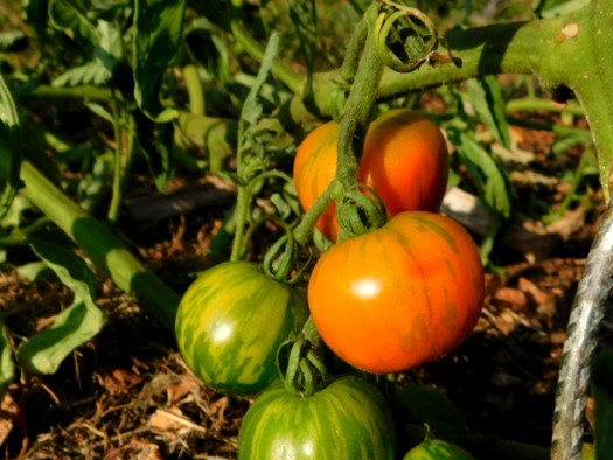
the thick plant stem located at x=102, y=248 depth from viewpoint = 0.509m
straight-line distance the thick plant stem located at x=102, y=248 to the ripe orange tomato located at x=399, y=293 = 0.198m
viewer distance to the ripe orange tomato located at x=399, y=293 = 0.354m
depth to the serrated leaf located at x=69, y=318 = 0.484m
